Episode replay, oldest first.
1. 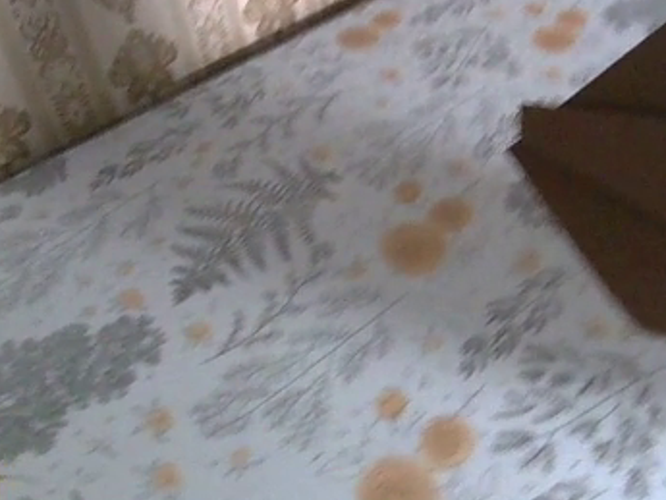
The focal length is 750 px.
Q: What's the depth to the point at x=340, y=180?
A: 57.4 cm or so.
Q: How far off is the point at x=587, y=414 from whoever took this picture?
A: 43.1 cm from the camera.
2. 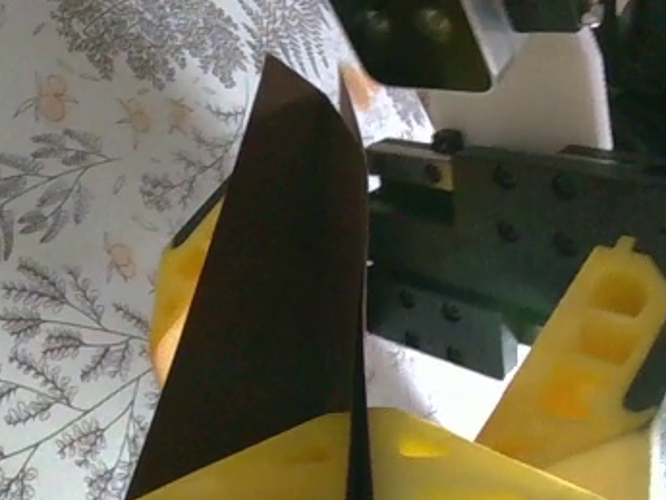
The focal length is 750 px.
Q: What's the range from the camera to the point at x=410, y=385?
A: Roughly 46.2 cm from the viewpoint.
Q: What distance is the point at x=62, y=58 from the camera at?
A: It's roughly 28.9 cm from the lens.
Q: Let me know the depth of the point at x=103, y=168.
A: It's about 29.1 cm away.
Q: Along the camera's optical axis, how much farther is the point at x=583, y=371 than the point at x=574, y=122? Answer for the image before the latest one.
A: 15.5 cm, approximately.
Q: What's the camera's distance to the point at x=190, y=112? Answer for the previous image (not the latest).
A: It's about 64.6 cm away.
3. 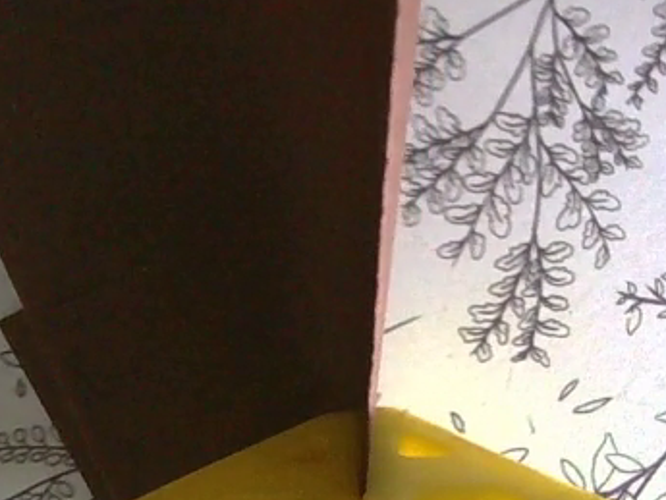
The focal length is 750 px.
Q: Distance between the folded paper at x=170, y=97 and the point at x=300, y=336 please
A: approx 3.6 cm
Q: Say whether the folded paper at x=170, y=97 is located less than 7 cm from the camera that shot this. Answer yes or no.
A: no
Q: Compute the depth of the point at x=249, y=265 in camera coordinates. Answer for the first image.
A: About 52.6 cm.
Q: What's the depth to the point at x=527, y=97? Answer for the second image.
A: Depth: 19.0 cm.
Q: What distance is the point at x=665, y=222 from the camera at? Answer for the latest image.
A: Roughly 10.7 cm.
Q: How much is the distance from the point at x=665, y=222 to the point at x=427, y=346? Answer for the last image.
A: That's roughly 3.9 cm.
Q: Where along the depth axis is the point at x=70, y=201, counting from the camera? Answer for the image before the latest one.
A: That's 27.1 cm.
